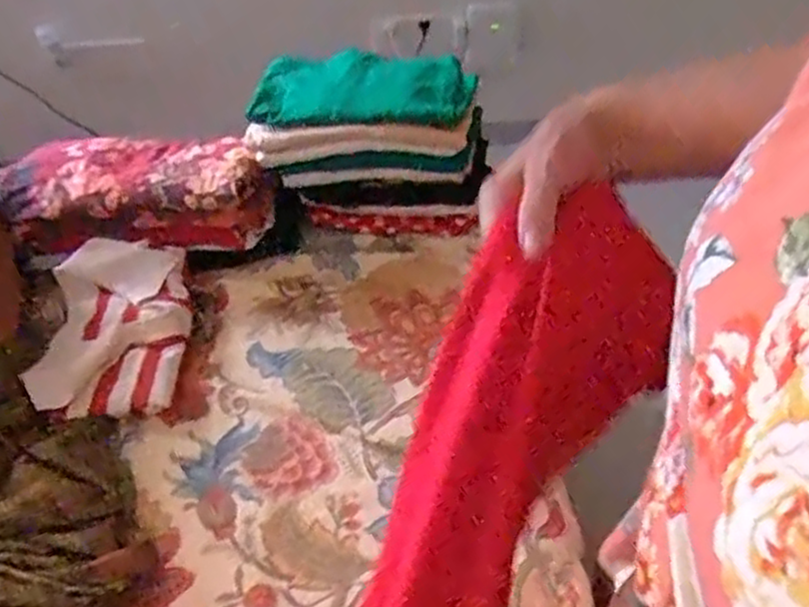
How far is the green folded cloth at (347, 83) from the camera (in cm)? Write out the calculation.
Edge pixels: (256, 88), (478, 86)
Actual size ≈ 27.0 cm
Size in pixels = √((478 − 256)² + (88 − 86)²) = 222 px
Focal length ≈ 750 px
Depth = focal length × actual size ÷ size in pixels = 750 × 27.0 ÷ 222 = 91.2 cm
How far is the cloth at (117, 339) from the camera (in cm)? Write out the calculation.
Edge pixels: (106, 238), (106, 415)
Actual size ≈ 19.8 cm
Size in pixels = 415 − 238 = 177 px
Depth = focal length × actual size ÷ size in pixels = 750 × 19.8 ÷ 177 = 83.9 cm
